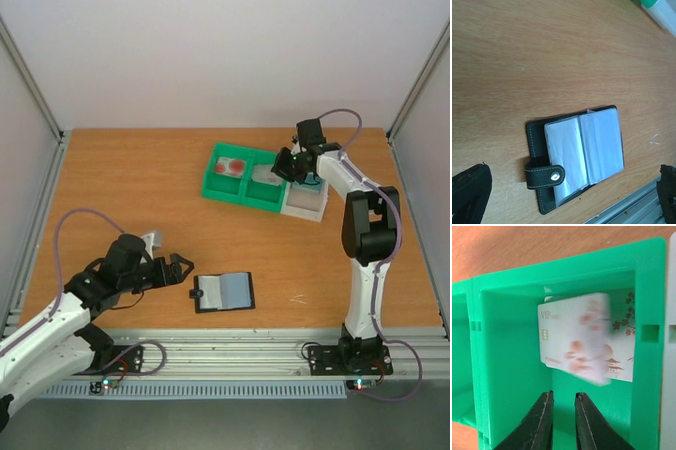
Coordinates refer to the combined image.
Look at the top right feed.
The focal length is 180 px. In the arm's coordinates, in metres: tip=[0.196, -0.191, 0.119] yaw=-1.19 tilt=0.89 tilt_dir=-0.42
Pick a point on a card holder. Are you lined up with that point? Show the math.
Card holder: pixel (576, 156)
Where the gripper would land, going straight down: (499, 154)
Offset right in the picture ≈ 0.093 m
Offset up in the picture ≈ -0.008 m
Picture right, in the arm's axes = (cos(yaw), sin(yaw)) = (cos(-1.19), sin(-1.19)) = (0.372, -0.928)
Picture up, in the arm's axes = (-sin(yaw), cos(yaw)) = (0.928, 0.372)
Move = offset right × picture right + offset up × picture up = 0.093 × (0.372, -0.928) + (-0.008) × (0.928, 0.372) = (0.027, -0.089) m
Target = tip + move = (0.196, -0.191) + (0.027, -0.089) = (0.223, -0.280) m
Distance to move = √(0.027² + (-0.089)²) = 0.093 m
Lined up (within 0.02 m)? 0.093 ≥ 0.02, so no
